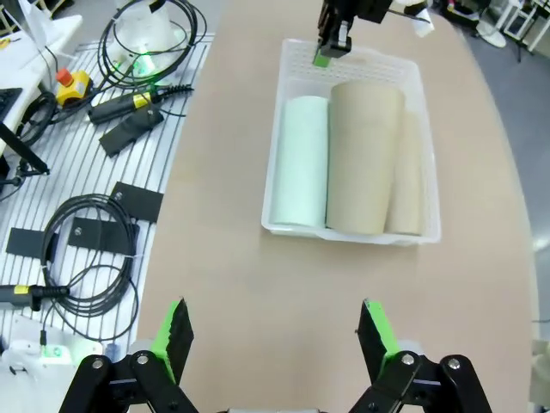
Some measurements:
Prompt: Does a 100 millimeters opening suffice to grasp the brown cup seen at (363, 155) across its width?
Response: yes

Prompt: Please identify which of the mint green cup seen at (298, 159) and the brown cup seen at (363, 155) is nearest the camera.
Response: the brown cup

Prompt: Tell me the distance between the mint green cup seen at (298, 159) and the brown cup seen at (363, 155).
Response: 7.9 centimeters

